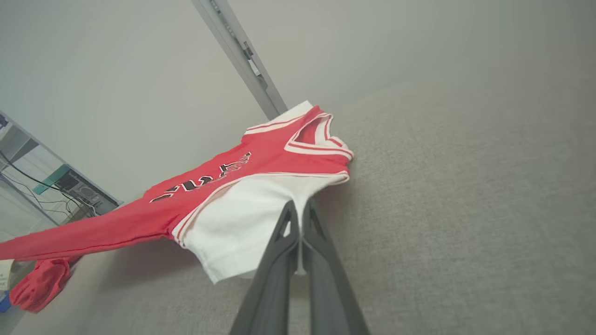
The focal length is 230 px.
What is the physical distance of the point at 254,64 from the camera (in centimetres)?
63.1

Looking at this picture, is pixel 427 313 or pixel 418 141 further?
pixel 418 141

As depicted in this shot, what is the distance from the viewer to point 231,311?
0.188 metres

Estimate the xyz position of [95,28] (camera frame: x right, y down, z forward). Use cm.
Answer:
(-53.3, -37.3, 59.5)

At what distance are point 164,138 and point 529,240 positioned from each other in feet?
3.085

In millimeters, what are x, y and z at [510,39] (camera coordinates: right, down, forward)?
(488, -290, 497)

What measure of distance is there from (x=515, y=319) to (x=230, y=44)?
0.686m

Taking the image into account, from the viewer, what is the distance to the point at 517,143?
0.584ft

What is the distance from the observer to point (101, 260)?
1.236 ft

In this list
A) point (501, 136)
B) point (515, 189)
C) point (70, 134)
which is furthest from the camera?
point (70, 134)

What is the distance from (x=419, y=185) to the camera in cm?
19.1

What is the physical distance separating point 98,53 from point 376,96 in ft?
2.543

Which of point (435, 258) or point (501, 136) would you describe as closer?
point (435, 258)

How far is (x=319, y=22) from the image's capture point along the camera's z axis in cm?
53.9

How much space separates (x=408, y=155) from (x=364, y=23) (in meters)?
0.445

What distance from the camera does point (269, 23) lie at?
1.822ft

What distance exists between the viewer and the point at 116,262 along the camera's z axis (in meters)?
0.342

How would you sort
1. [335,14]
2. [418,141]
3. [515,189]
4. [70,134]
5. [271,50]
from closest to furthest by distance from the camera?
1. [515,189]
2. [418,141]
3. [335,14]
4. [271,50]
5. [70,134]

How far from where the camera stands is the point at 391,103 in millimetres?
315

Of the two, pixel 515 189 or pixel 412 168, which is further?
pixel 412 168

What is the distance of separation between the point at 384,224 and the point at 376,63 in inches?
20.72

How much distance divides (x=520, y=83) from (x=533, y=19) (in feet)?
1.417

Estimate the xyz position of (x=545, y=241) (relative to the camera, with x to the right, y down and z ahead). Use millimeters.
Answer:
(143, 43, 125)
